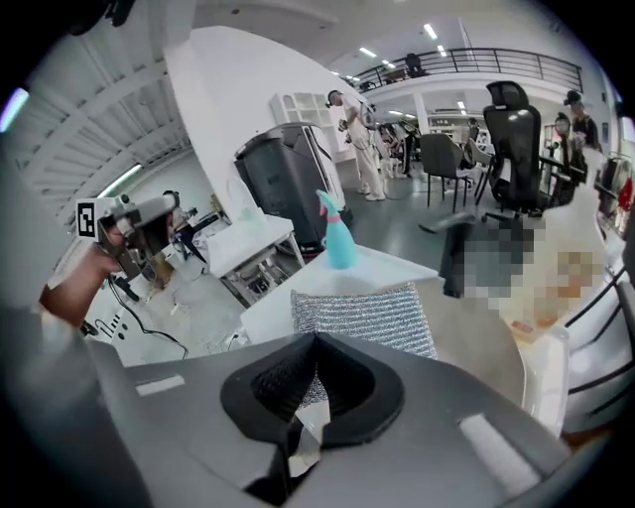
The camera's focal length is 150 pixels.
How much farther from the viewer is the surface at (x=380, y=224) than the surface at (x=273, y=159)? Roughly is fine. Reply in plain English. The depth offset of the surface at (x=380, y=224) relative to the surface at (x=273, y=159) is 59 cm.
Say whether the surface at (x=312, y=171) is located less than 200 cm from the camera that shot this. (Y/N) Y.
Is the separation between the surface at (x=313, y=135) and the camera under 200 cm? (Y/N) Y.
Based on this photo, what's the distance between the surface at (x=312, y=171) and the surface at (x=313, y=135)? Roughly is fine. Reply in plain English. Taking depth into account, the surface at (x=312, y=171) and the surface at (x=313, y=135) are 31 cm apart.
